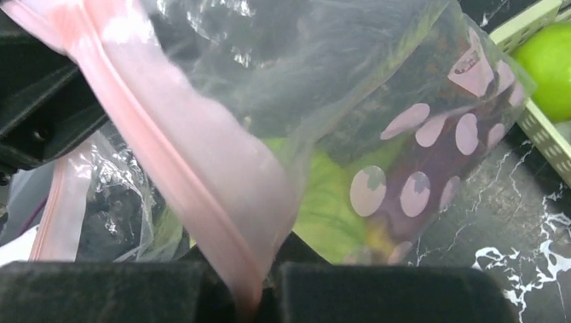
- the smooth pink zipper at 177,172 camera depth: 8 cm
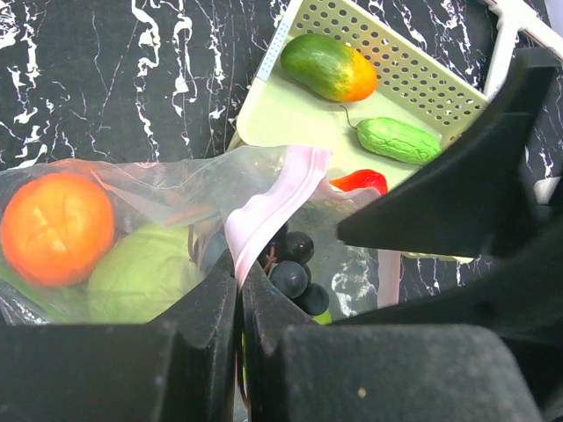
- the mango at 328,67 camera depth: 43 cm
